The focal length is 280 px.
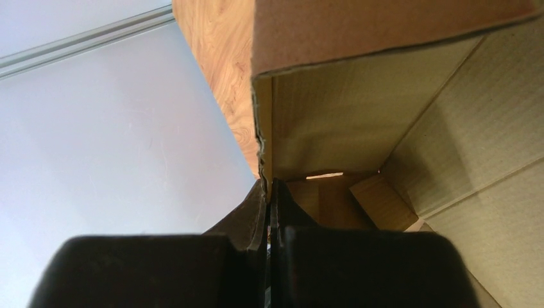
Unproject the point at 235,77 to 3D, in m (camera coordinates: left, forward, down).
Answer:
(0.055, 0.449, -0.121)

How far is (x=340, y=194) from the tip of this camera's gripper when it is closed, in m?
0.08

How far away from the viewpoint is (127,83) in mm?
681

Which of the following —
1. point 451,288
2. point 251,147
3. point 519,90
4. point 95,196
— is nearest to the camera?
point 451,288

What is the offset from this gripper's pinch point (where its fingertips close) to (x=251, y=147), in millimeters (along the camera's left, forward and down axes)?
(31, 433, -27)

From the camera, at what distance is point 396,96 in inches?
5.38

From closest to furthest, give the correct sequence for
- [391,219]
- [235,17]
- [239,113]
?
[391,219]
[235,17]
[239,113]

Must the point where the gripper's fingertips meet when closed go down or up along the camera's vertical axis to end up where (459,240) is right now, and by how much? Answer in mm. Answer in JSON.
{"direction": "down", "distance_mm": 39}

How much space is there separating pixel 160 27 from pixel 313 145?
0.70m

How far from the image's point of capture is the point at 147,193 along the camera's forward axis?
2.261 ft

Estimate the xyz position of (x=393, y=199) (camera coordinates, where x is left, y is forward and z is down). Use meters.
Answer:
(-0.094, 0.206, 0.036)

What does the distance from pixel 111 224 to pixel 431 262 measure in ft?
2.52

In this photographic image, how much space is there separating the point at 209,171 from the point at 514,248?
2.140 feet

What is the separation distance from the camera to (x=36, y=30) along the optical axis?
562 millimetres

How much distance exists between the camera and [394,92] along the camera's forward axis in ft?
0.44

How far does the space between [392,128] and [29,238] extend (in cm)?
79.8

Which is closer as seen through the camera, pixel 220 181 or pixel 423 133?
pixel 423 133

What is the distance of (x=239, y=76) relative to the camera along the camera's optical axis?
428 mm

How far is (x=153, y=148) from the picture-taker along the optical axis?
69.5 cm

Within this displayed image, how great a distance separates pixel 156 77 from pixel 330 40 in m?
0.72

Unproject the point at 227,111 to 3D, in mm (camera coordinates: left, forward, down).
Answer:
(96, 632, -93)

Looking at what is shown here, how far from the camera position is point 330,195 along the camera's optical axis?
0.670 feet

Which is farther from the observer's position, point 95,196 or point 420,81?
point 95,196

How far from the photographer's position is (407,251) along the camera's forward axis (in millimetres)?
32

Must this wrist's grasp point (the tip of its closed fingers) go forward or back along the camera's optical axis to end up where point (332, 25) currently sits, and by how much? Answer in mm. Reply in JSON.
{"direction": "back", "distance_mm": 78}

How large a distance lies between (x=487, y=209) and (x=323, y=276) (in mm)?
165
